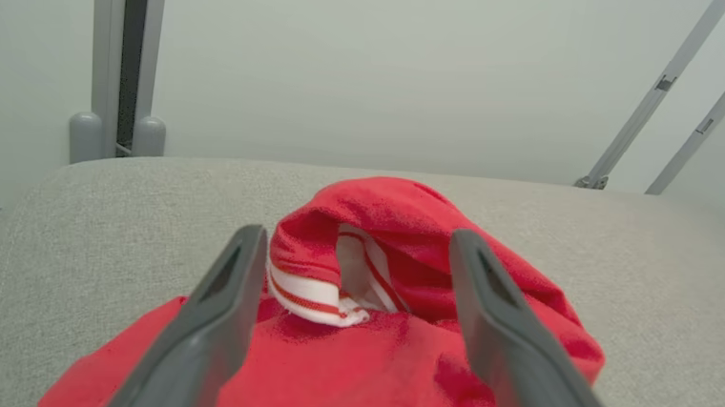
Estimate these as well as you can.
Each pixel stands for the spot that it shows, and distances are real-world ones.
Prompt: What's the length of the vector from the spot at (360, 30) to the spot at (98, 152)? Tell me briefly.
Response: They're about 40.6 cm apart.

Prompt: I'd like the distance from the camera to the spot at (98, 152). Tell me briefly.
Response: Roughly 63.6 cm from the viewpoint.

Prompt: Tell me which of the spot at (360, 30) and the spot at (721, 122) sits nearer to the lens. Tell me briefly.
Response: It looks like the spot at (360, 30) is nearer.

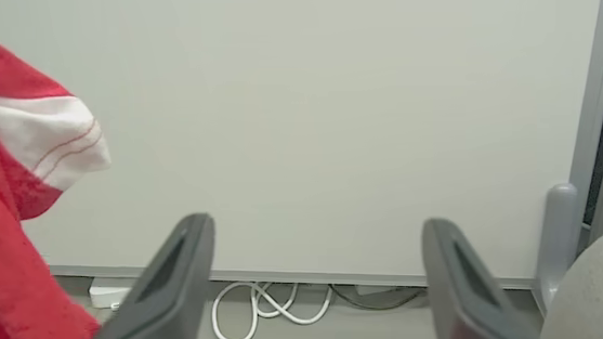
Prompt: What's the length of the vector from the spot at (348, 4) to the spot at (314, 132)? Tell me briefly.
Response: They're about 17.2 cm apart.

Prompt: I'd like the distance from the camera to the spot at (594, 226). Tell me briefly.
Response: Roughly 72.1 cm from the viewpoint.

Prompt: Tell me which of the spot at (87, 132) and the spot at (462, 21) sits nearer to the lens. Tell me briefly.
Response: It looks like the spot at (87, 132) is nearer.

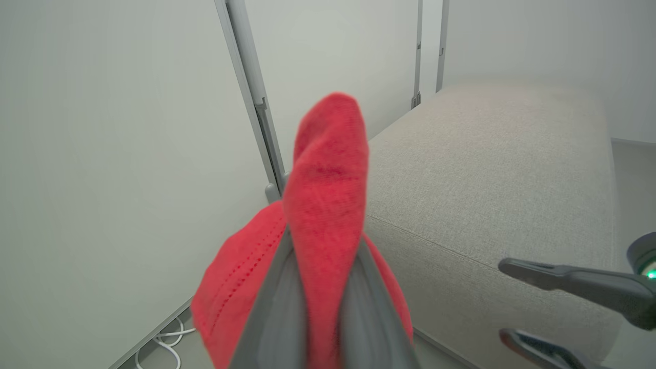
Prompt: What's the length of the vector from the spot at (419, 15) to the spot at (97, 111)? Tell me briefly.
Response: They're about 141.2 cm apart.

Prompt: I'd like the distance from the camera to the spot at (419, 15). Tell me briefly.
Response: Roughly 125.8 cm from the viewpoint.

